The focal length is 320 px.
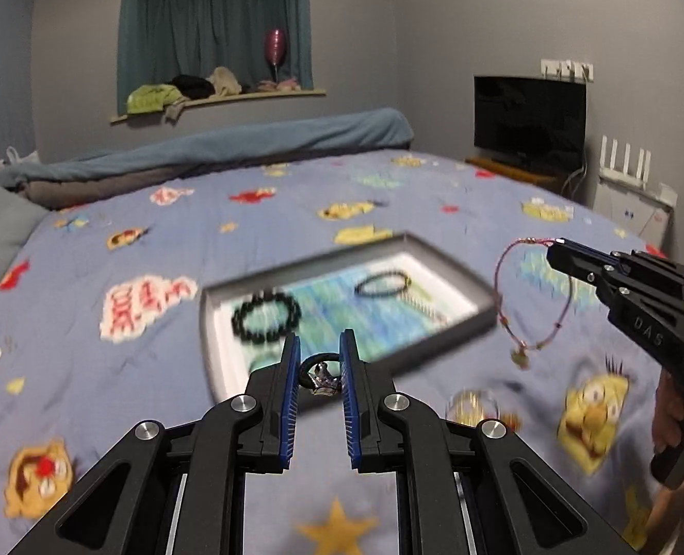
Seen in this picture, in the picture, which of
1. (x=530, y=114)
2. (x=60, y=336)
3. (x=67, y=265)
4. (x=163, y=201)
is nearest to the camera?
(x=60, y=336)

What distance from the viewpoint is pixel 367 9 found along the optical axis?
193.2 centimetres

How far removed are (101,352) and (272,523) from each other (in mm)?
280

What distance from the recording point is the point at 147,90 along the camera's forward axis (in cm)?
163.2

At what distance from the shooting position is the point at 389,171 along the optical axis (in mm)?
956

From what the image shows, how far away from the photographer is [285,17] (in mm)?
2042

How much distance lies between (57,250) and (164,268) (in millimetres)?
377

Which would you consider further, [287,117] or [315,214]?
[287,117]

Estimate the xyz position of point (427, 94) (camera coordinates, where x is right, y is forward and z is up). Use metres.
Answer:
(0.669, 2.060, 1.373)

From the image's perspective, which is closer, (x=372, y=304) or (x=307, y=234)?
(x=372, y=304)

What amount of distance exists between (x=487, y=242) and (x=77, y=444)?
0.62 metres

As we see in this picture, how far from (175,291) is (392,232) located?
1.219ft

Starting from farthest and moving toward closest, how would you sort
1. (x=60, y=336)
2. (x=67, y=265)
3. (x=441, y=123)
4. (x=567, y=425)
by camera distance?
(x=441, y=123) > (x=67, y=265) > (x=60, y=336) > (x=567, y=425)

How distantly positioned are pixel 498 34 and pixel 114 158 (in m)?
2.14

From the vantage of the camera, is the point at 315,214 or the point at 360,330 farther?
the point at 315,214

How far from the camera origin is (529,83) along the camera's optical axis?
1.18 meters

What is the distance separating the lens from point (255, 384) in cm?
8.8

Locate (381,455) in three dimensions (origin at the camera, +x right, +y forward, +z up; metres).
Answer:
(0.009, 0.064, -0.041)

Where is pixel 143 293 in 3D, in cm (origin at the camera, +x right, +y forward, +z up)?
(-28.5, 39.5, -2.7)

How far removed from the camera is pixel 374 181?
85.3 cm

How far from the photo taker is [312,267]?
1.363 feet

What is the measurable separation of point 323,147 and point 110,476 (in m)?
1.28

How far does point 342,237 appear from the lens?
0.54m
